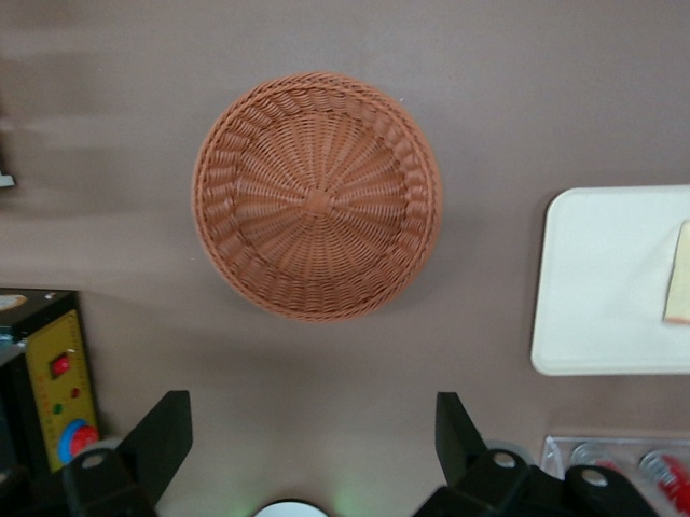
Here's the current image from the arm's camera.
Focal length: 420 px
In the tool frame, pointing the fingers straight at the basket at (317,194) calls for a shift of 1.0 in left and 3.1 in up.
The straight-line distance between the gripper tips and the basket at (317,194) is 15.6 in.
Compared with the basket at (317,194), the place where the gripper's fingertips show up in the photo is lower.
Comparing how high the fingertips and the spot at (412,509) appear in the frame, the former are higher.
